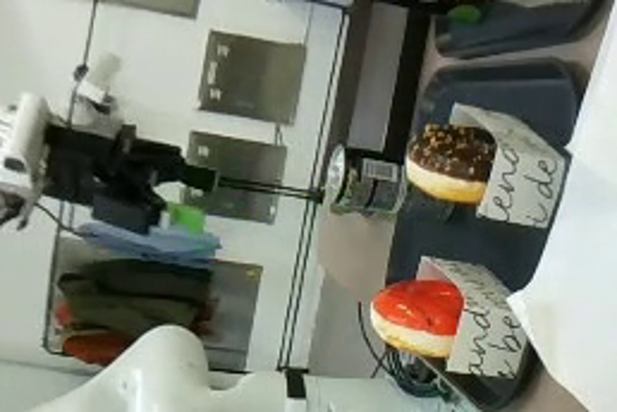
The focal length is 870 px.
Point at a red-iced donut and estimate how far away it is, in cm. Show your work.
Pixel: (414, 312)
Edges: (417, 281), (417, 353)
Apparent span = 353 − 281 = 72 px
Actual span ≈ 5.5 cm
Depth = focal length × actual span ÷ apparent span = 870 × 5.5 ÷ 72 = 66.5 cm
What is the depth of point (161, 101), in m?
3.878
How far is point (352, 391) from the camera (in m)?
1.191
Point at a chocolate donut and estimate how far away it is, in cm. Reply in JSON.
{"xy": [450, 156], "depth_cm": 60.5}
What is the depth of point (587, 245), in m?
0.487
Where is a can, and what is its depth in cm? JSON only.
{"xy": [367, 185], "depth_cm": 101.8}
